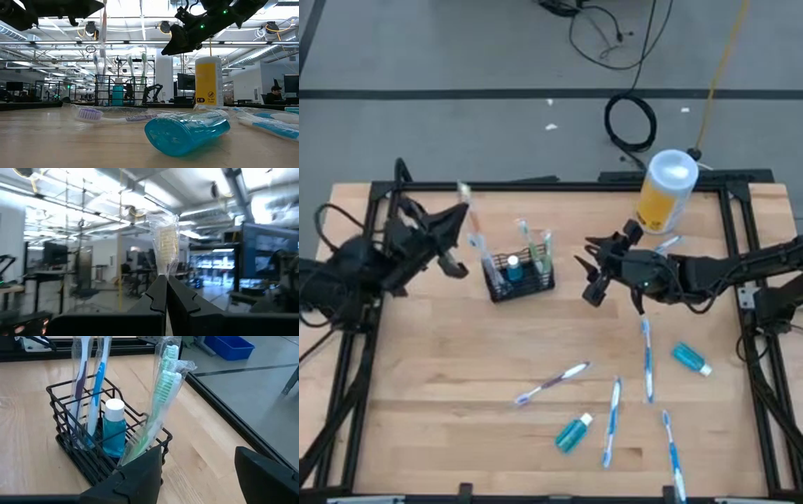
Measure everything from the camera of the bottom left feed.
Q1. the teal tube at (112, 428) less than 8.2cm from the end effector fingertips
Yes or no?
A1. no

